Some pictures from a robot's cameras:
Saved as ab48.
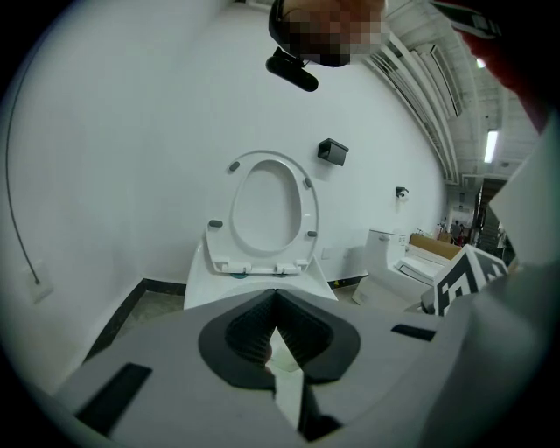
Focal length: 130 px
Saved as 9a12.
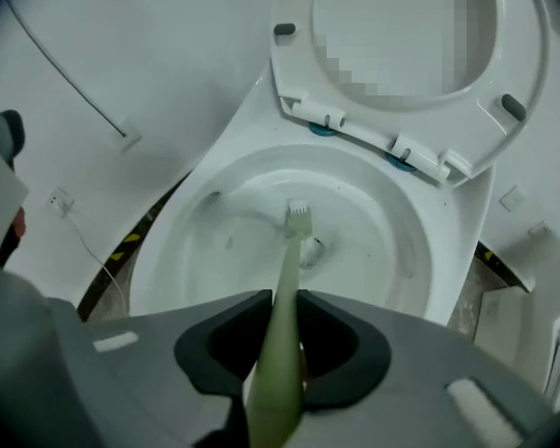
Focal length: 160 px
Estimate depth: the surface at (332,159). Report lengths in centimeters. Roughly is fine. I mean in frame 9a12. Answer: about 24 centimeters
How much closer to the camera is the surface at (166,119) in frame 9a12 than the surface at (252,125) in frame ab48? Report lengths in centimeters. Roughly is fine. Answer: 18 centimeters
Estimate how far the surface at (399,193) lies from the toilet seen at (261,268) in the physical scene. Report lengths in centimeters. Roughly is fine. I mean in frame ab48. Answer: about 165 centimeters
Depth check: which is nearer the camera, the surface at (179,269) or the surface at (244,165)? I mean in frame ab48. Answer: the surface at (244,165)
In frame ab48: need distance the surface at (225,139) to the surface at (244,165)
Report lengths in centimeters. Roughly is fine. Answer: about 39 centimeters
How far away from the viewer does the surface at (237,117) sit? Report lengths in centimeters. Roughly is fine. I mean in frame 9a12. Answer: about 23 centimeters
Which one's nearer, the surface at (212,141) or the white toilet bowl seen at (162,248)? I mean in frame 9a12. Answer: the white toilet bowl seen at (162,248)
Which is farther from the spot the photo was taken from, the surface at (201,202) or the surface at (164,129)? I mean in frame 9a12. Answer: the surface at (164,129)
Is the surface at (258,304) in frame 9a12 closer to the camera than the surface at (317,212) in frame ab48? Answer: yes
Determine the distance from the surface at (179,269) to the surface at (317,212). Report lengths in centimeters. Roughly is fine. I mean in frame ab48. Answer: about 81 centimeters
